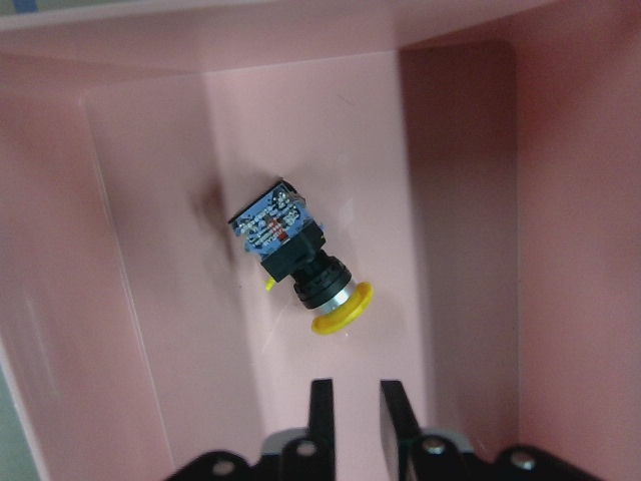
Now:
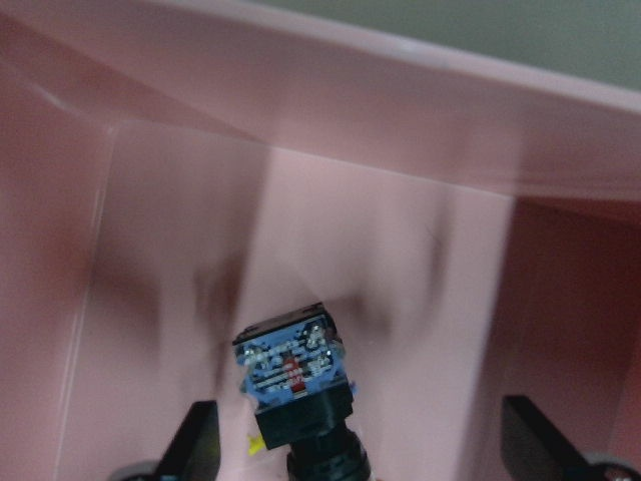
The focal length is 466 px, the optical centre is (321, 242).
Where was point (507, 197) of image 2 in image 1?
[391, 52]
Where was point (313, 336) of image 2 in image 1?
[281, 199]
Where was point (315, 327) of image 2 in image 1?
[280, 193]
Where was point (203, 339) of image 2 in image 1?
[209, 231]
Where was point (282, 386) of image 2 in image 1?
[272, 239]
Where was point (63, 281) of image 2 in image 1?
[96, 223]
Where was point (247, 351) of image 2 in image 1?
[240, 224]
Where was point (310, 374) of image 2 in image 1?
[287, 225]
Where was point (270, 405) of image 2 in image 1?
[268, 254]
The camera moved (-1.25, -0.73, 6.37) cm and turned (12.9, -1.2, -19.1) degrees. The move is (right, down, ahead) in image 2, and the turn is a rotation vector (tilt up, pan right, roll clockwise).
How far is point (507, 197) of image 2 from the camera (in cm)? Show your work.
In image 1: (391, 52)
Lens distortion: small
Corrected for the turn = (391, 52) rotated by (-12.9, 1.2, 19.1) degrees = (435, 196)
Parallax in x = 435 − 507 = -72 px
Pixels from centre = 435 − 321 = 114 px
Depth = (focal length × move right − pixels from centre × move ahead) ÷ parallax = (466 × (-1.25) − 114 × 6.37) ÷ (-72) = (-582.5 − 726.18) ÷ (-72) = -1308.68 ÷ (-72) = 18.2 cm
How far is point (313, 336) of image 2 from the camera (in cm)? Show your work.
In image 1: (281, 199)
Lens distortion: small
Corrected for the turn = (281, 199) rotated by (-12.9, 1.2, 19.1) degrees = (289, 293)
Parallax in y = 293 − 336 = -43 px
Pixels from centre = 293 − 242 = 51 px
Depth = (focal length × move down − pixels from centre × move ahead) ÷ parallax = (466 × (-0.73) − 51 × 6.37) ÷ (-43) = (-340.18 − 324.87) ÷ (-43) = -665.05 ÷ (-43) = 15.5 cm
